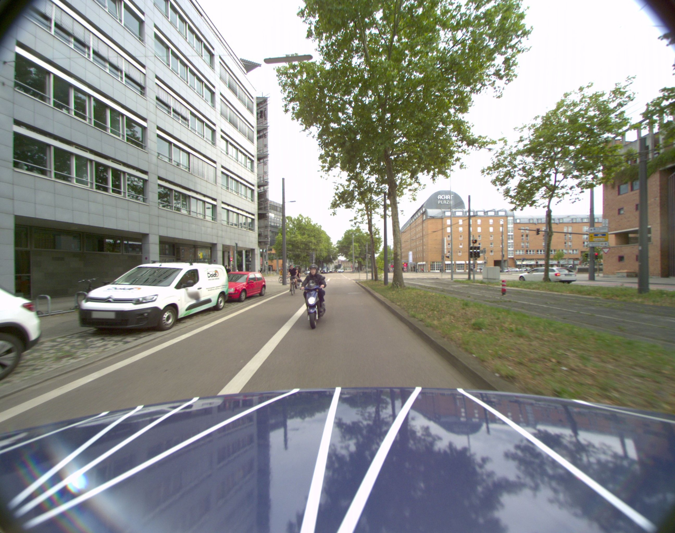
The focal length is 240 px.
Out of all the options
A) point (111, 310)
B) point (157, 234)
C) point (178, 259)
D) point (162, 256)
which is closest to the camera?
point (111, 310)

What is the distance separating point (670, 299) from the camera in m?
9.47

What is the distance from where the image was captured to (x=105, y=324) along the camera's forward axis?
5.30 m

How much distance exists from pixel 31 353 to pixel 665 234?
1984 inches

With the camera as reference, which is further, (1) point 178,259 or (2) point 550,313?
(1) point 178,259

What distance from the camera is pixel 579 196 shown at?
1545cm

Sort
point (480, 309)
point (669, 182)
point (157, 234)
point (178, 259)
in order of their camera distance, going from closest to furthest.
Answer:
point (480, 309)
point (157, 234)
point (178, 259)
point (669, 182)

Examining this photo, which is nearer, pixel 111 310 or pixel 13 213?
pixel 111 310

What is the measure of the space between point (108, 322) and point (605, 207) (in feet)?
179

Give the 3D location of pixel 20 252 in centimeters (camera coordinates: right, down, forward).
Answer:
(-1505, -78, 1121)

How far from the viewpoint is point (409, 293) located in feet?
39.3

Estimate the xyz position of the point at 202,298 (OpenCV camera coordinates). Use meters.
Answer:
(-4.53, 0.96, 7.87)

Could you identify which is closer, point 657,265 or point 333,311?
point 333,311

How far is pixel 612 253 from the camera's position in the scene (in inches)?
1346

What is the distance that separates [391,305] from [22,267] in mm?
17941

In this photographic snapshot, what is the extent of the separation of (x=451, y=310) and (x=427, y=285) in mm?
14579

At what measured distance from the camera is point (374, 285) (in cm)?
1836

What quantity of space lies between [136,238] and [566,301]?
24.1 m

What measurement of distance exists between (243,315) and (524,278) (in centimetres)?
2531

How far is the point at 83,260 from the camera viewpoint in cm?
1351

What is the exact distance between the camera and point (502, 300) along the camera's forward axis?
1122 cm

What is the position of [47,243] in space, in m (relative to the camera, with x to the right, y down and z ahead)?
(-25.09, -2.17, 20.41)

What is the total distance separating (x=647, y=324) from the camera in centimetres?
653
